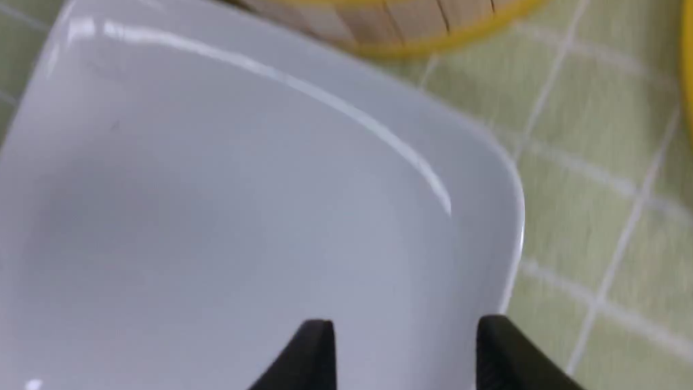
- i need the depth for the surface at (679,218)
A) 22.9 cm
B) 6.4 cm
C) 12.1 cm
D) 43.2 cm
- A
- The surface at (58,104) closer than the surface at (597,90)?
A) No
B) Yes
- A
- Could you check if the surface at (666,231) is closer to the camera than 12 cm?
A) Yes
B) No
- B
- what depth is the surface at (62,161) at
A) 52.0 cm
B) 31.8 cm
C) 85.2 cm
- B
- For this image, determine the depth of the surface at (77,194).
A) 31.4 cm
B) 21.0 cm
- A
- Camera distance of the surface at (68,232)?
A) 11.7 cm
B) 31.3 cm
C) 19.2 cm
D) 51.1 cm
- B
